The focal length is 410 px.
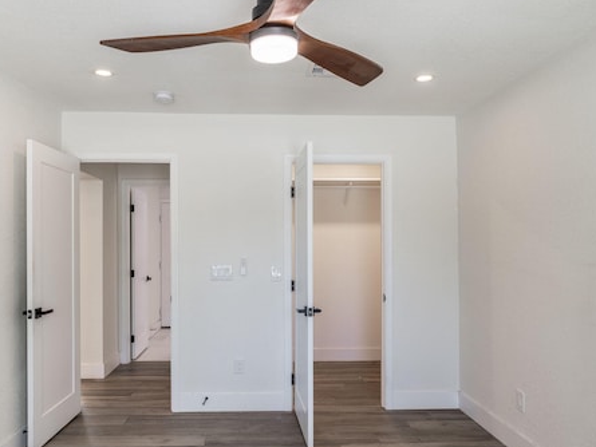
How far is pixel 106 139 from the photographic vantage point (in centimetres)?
315

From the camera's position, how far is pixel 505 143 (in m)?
2.82

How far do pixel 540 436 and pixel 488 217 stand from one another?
4.61ft

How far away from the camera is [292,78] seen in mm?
2593

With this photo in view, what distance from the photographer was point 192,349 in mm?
3161

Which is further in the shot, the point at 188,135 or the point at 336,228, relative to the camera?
the point at 336,228

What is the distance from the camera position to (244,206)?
3253mm

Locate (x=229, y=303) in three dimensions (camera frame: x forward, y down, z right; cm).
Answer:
(321, 64, -55)

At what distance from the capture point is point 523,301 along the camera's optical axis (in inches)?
103

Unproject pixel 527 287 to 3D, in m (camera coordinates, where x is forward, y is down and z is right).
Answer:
(2.58, 0.39, 1.39)

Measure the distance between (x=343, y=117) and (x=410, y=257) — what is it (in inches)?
49.8

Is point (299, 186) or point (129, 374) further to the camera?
point (129, 374)

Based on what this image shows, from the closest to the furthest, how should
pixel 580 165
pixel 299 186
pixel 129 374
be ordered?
pixel 580 165 < pixel 299 186 < pixel 129 374

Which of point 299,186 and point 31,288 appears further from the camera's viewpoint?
point 299,186

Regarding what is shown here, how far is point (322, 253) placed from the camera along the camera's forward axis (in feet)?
15.1

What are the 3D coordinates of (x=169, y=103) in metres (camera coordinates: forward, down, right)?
(2.93, -0.86, -0.94)

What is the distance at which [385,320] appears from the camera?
3360mm

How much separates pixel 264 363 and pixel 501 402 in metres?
1.69

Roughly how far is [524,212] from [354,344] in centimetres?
257

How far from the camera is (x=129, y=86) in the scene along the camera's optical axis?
8.67 ft

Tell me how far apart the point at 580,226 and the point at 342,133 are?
178 centimetres

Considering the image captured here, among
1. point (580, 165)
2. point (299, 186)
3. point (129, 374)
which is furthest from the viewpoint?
point (129, 374)

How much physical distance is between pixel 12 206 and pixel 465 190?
322 cm
